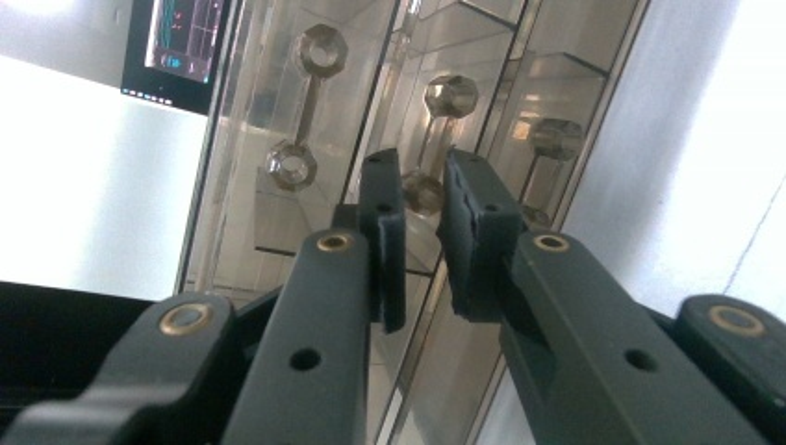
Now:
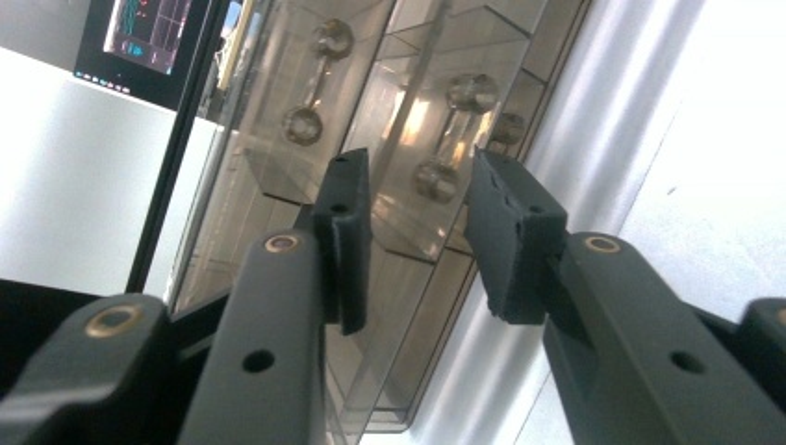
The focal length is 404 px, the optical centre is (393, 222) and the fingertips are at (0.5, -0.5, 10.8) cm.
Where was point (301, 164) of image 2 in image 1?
[296, 208]
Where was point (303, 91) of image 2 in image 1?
[290, 120]
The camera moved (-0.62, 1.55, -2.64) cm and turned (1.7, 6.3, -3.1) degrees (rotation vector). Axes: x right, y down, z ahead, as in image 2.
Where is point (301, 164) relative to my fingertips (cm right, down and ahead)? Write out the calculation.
In image 1: (296, 208)
Lens distortion: small
Without the rotation = (296, 208) rotated by (-1.7, -6.3, 3.1) degrees = (248, 213)
Parallax in x = 248 - 301 = -53 px
Pixels from centre = 248 - 393 = -145 px
Depth = (focal length * move right - pixels from centre * move ahead) / parallax = (404 * (-0.62) - (-145) * (-2.64)) / (-53) = (-250.48 - 382.8) / (-53) = -633.28 / (-53) = 11.9 cm
Right of the camera = (x - centre x) * depth / focal length = (301 - 393) * 11.9 / 404 = -2.7 cm
Down from the camera = (y - centre y) * depth / focal length = (164 - 222) * 11.9 / 404 = -1.7 cm
Offset = (right, down, depth) - fingertips = (-2.7, -1.7, 11.9) - (0.5, -0.5, 10.8) = (-3.2, -1.2, 1.1) cm
Between the fingers? maybe
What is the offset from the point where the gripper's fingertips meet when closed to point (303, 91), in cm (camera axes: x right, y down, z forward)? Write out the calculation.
In image 1: (290, 120)
Lens distortion: small
Without the rotation = (290, 120) rotated by (-1.7, -6.3, 3.1) degrees = (248, 123)
Parallax in x = 248 - 303 = -55 px
Pixels from centre = 248 - 393 = -145 px
Depth = (focal length * move right - pixels from centre * move ahead) / parallax = (404 * (-0.62) - (-145) * (-2.64)) / (-55) = (-250.48 - 382.8) / (-55) = -633.28 / (-55) = 11.5 cm
Right of the camera = (x - centre x) * depth / focal length = (303 - 393) * 11.5 / 404 = -2.6 cm
Down from the camera = (y - centre y) * depth / focal length = (91 - 222) * 11.5 / 404 = -3.7 cm
Offset = (right, down, depth) - fingertips = (-2.6, -3.7, 11.5) - (0.5, -0.5, 10.8) = (-3.1, -3.2, 0.7) cm
Between the fingers? no
